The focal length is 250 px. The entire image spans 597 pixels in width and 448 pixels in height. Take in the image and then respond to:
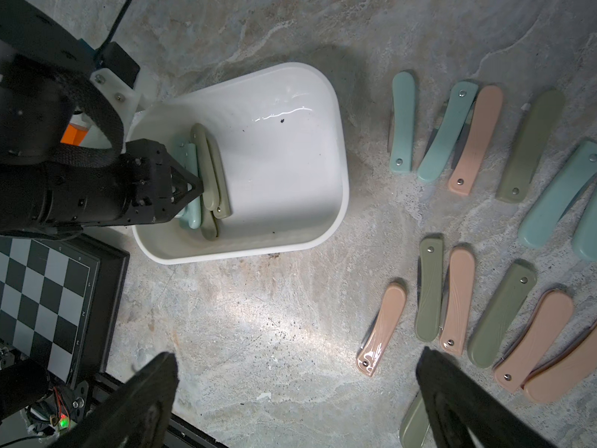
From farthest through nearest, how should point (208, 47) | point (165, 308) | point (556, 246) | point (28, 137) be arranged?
point (165, 308) → point (208, 47) → point (556, 246) → point (28, 137)

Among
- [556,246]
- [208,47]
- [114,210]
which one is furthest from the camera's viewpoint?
[208,47]

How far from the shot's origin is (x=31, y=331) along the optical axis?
0.366 metres

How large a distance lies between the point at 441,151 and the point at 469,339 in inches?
7.11

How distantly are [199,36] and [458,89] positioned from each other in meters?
0.307

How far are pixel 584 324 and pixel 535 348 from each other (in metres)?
0.048

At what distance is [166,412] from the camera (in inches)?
3.52

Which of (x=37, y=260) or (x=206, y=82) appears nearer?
(x=206, y=82)

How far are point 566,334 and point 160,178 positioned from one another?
1.308 feet

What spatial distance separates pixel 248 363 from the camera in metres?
0.319

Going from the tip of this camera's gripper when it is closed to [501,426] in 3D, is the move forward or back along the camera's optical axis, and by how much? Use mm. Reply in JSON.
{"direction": "back", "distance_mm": 32}

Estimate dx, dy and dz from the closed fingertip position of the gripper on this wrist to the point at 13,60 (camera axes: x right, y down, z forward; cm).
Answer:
(-13.1, -12.1, 1.7)

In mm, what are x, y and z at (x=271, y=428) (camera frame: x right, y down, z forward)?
(-33, 237, 315)

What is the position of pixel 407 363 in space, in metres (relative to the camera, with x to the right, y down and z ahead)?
(0.117, 0.139, 0.275)

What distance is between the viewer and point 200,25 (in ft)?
1.033

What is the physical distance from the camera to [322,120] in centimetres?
28.1

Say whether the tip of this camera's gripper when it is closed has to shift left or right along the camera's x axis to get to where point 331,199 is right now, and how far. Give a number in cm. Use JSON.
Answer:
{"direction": "right", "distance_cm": 4.0}

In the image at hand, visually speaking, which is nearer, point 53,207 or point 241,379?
point 53,207

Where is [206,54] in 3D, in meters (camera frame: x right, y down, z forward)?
(-0.117, -0.201, 0.314)

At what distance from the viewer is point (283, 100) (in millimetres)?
273

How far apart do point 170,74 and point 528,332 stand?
0.485 meters

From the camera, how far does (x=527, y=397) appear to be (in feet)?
0.830

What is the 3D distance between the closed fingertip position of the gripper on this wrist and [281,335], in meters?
0.226

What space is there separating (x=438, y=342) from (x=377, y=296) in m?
0.073

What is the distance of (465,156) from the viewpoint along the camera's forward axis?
0.250 metres

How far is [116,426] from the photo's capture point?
65 millimetres

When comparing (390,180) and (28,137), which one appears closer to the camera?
(28,137)
